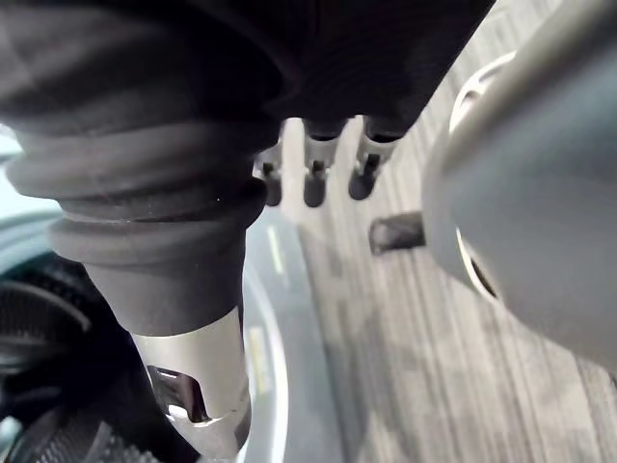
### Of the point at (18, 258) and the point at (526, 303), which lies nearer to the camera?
The point at (526, 303), I think.

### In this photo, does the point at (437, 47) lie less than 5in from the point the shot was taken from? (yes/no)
Yes

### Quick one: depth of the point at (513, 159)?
I'd say 5.6in.

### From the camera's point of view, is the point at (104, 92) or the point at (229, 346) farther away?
the point at (229, 346)

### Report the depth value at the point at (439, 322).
Close to 22.0in.

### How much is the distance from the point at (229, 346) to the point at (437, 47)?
My estimate is 3.6in.

